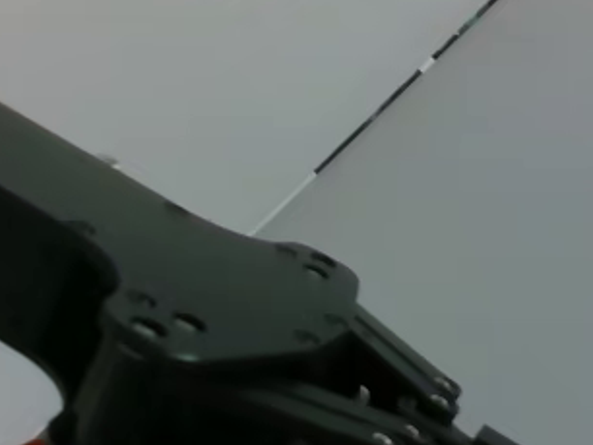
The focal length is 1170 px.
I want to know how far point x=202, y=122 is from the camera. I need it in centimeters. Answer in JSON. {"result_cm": 79.2}
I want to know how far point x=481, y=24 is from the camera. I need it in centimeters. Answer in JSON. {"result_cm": 83.2}
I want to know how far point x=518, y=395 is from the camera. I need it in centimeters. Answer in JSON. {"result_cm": 63.1}
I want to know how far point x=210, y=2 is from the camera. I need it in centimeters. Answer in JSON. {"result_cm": 76.7}
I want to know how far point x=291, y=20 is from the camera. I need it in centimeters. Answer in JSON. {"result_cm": 79.5}
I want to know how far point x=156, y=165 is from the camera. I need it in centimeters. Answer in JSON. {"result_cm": 78.8}
